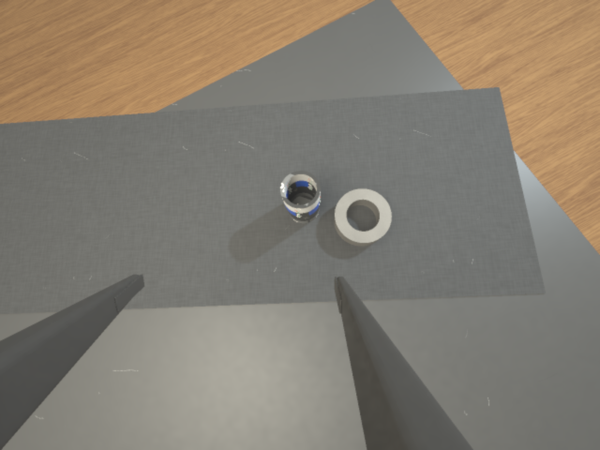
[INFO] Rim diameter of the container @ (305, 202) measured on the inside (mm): 28
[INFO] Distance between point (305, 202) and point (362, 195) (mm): 59
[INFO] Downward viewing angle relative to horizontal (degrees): 76
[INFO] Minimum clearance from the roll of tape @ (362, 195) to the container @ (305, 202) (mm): 16
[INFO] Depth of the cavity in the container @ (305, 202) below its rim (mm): 54
